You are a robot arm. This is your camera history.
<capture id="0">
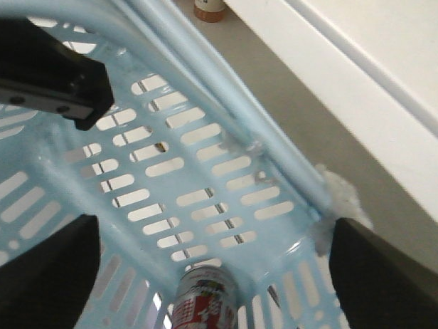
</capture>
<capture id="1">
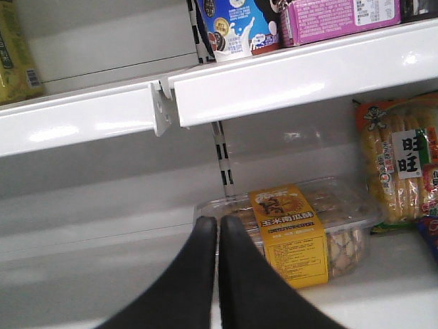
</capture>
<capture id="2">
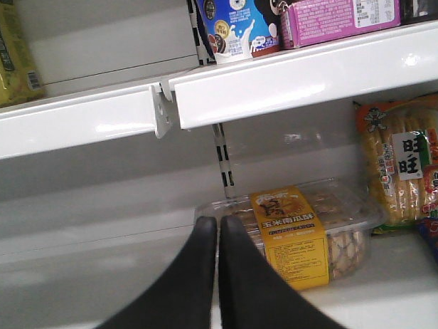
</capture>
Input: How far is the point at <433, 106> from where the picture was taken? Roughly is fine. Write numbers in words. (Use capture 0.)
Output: Eighteen centimetres
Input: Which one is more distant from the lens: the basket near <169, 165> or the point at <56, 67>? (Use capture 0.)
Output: The basket near <169, 165>
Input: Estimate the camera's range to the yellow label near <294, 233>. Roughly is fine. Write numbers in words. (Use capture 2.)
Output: Forty-three centimetres
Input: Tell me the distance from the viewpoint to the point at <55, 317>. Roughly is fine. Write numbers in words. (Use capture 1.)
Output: Fifty-one centimetres
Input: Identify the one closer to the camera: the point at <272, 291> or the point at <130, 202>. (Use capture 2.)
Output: The point at <272, 291>
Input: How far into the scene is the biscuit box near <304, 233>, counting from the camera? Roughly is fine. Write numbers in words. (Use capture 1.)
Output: Forty-three centimetres
